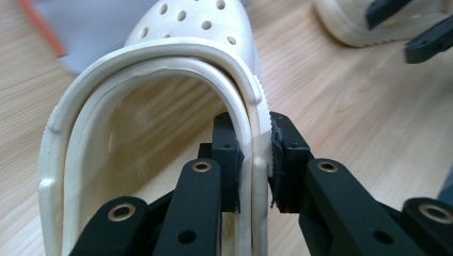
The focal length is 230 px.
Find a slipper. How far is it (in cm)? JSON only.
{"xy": [143, 148], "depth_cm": 17.7}
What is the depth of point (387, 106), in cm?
26.9
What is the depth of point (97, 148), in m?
0.11
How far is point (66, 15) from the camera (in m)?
0.23
